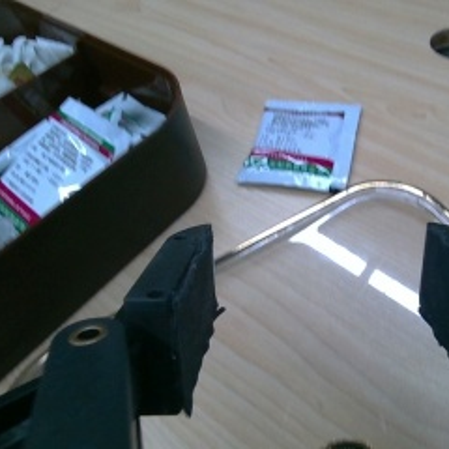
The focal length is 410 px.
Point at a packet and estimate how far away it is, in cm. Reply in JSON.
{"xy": [300, 158], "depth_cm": 26.2}
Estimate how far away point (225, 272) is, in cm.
22.6
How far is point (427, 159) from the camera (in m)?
0.261
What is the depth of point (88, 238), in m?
0.201
